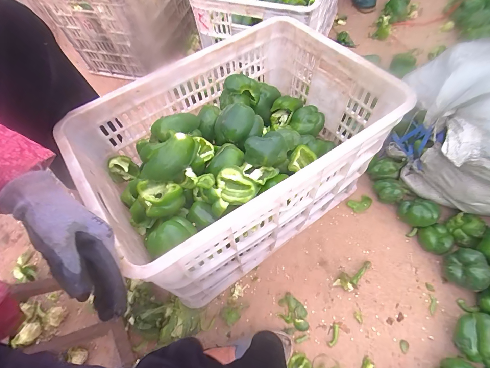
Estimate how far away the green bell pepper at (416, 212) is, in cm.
58.3
